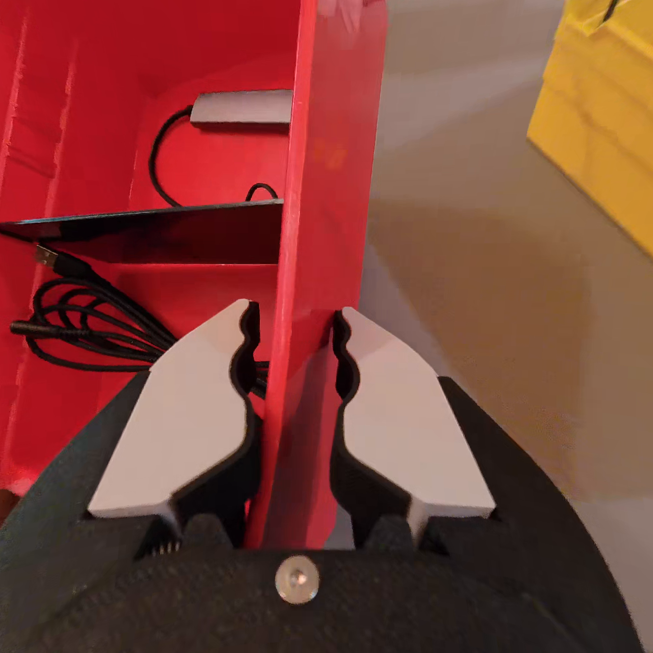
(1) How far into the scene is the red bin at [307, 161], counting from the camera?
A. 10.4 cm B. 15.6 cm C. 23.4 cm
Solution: A
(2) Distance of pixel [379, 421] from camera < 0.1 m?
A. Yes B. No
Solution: A
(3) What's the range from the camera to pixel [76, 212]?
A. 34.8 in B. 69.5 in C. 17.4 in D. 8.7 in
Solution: D
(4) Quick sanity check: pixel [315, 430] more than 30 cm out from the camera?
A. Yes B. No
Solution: B
